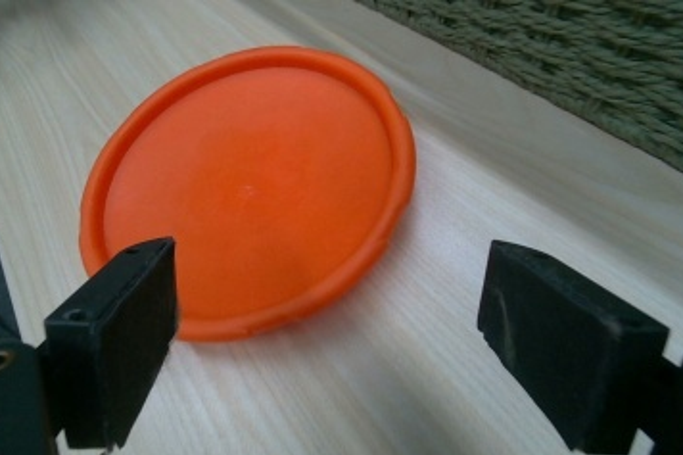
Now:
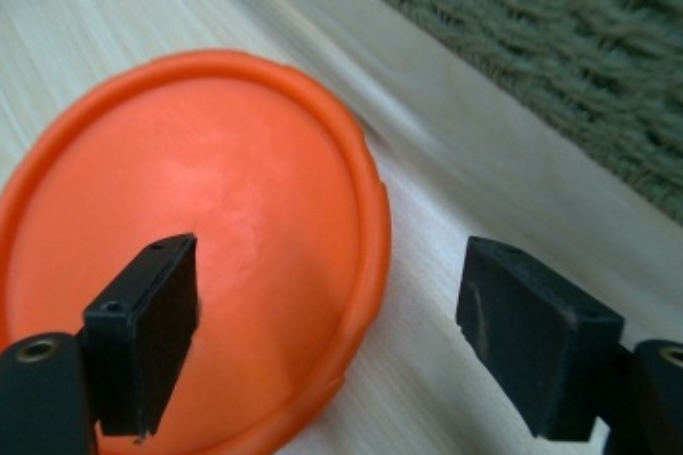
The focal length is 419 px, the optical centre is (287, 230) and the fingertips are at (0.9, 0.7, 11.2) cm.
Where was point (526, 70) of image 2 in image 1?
[503, 44]
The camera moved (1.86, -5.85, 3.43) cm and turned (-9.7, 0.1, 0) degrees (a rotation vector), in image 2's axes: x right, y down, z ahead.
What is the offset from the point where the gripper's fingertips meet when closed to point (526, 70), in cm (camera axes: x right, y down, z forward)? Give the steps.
Same point in image 1: (503, 44)
Lens distortion: small
With the camera's turn undone = (503, 44) rotated by (9.7, -0.1, 0) degrees = (523, -49)
Disparity in y = -49 - 70 = -119 px
Pixels from centre = -49 - 230 = -279 px
Depth = (focal length · move down - pixels from centre · move ahead) / disparity = (419 · (-5.85) - (-279) · 3.43) / (-119) = (-2451.15 - (-956.97)) / (-119) = -1494.18 / (-119) = 12.6 cm
Right of the camera = (x - centre x) · depth / focal length = (526 - 287) · 12.6 / 419 = 7.2 cm
Down from the camera = (y - centre y) · depth / focal length = (70 - 230) · 12.6 / 419 = -4.8 cm
Offset = (right, down, depth) - fingertips = (7.2, -4.8, 12.6) - (0.9, 0.7, 11.2) = (6.3, -5.5, 1.4) cm
Would closing now pinch that exact spot? no
